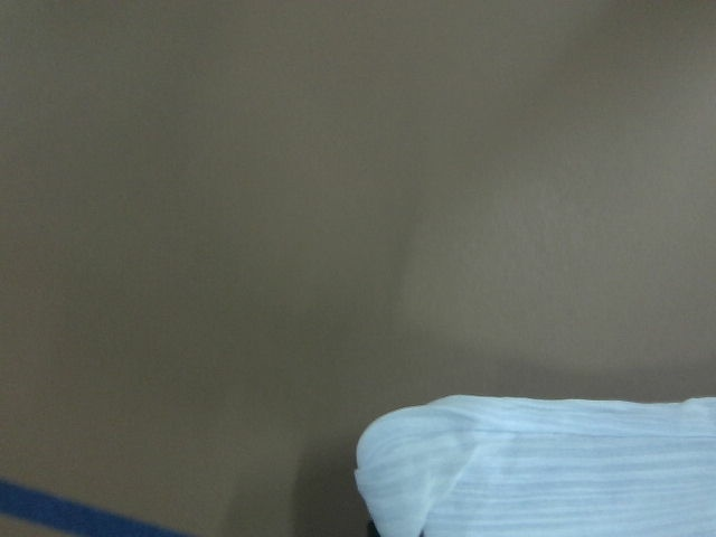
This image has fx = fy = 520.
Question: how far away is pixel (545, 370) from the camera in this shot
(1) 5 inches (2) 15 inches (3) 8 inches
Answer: 3

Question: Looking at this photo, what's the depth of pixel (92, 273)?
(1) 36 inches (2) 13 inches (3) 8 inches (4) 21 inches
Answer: 3

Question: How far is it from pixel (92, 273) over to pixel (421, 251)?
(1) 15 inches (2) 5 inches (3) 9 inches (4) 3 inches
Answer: 2

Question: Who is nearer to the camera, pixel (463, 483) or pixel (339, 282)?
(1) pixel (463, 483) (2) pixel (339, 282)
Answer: 1

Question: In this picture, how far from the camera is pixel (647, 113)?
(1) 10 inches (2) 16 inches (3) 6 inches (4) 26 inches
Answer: 1

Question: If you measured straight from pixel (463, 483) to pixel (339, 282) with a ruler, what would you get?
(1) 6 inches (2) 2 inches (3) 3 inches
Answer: 3

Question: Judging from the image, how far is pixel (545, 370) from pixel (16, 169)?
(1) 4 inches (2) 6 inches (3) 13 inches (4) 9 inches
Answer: 4

